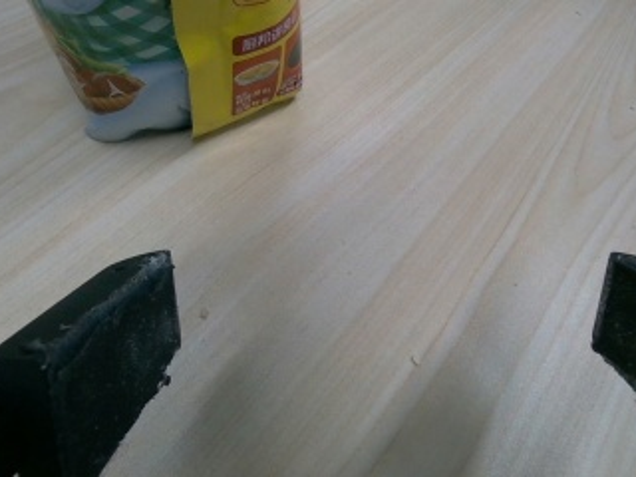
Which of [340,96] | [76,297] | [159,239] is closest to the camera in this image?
[76,297]

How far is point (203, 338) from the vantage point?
0.394ft

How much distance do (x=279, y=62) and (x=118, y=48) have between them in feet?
0.15

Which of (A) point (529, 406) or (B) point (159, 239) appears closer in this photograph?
(A) point (529, 406)

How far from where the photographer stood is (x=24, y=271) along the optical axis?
128mm

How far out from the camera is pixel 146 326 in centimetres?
7.6

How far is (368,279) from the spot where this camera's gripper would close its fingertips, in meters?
0.02

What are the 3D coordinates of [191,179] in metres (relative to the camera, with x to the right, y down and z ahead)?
(-0.042, -0.020, 0.147)

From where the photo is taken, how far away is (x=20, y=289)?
12.5 cm

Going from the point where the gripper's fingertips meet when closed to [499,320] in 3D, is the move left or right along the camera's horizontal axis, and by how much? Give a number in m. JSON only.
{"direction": "right", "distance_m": 0.036}

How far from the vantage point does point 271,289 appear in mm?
128

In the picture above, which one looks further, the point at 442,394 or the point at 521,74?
the point at 521,74

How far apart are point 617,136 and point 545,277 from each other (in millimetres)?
82

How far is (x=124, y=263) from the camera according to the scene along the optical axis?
8.0 centimetres

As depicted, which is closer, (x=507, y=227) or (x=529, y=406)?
(x=529, y=406)

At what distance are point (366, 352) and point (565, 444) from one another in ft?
0.19

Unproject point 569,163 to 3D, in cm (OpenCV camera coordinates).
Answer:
(9.7, -2.9, 15.9)

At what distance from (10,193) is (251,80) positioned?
0.08 meters

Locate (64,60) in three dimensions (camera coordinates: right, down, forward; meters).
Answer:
(-0.071, -0.050, 0.124)

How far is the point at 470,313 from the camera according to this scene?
126 mm

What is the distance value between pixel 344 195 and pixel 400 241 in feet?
0.08

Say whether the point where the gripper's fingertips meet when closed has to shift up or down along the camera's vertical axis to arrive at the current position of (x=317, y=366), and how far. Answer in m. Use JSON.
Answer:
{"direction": "down", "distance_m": 0.028}

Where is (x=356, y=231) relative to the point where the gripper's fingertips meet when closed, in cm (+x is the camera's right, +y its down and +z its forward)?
(-0.5, -0.9, 2.8)

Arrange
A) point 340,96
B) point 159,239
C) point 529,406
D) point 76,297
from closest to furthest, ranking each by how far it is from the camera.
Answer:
point 76,297, point 529,406, point 159,239, point 340,96

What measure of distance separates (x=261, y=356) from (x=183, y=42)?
8.4 centimetres

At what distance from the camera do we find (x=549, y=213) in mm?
146

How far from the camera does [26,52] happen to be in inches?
6.88
